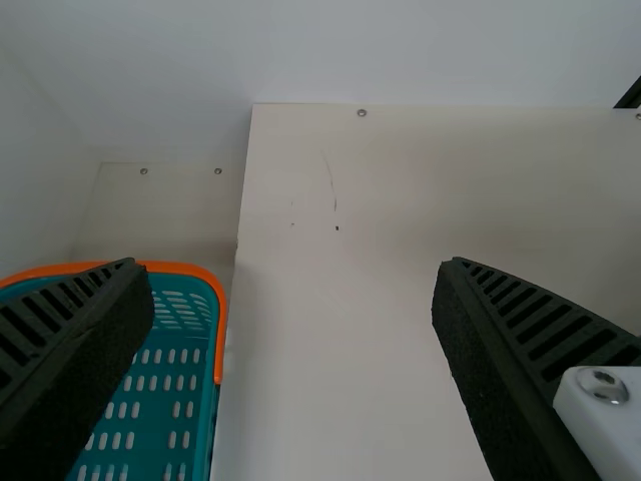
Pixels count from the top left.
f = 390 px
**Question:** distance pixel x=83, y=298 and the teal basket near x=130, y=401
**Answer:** Just about 44.1 cm.

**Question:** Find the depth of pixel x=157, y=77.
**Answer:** Pixel x=157, y=77 sits about 57.2 cm away.

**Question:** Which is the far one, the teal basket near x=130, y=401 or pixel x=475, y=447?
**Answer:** It's the teal basket near x=130, y=401.

